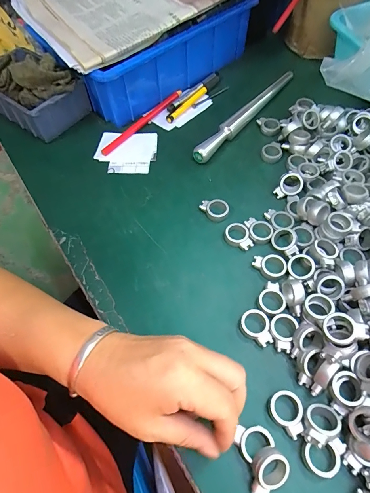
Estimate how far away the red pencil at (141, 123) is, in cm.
43.6
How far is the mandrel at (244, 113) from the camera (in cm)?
43.3
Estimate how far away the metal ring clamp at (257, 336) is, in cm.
28.7
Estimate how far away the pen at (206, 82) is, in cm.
47.2
